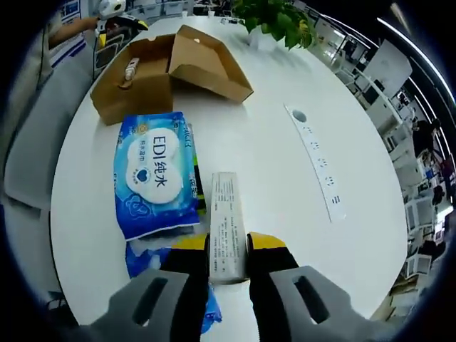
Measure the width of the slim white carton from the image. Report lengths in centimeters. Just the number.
3

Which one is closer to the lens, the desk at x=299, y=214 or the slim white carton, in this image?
slim white carton

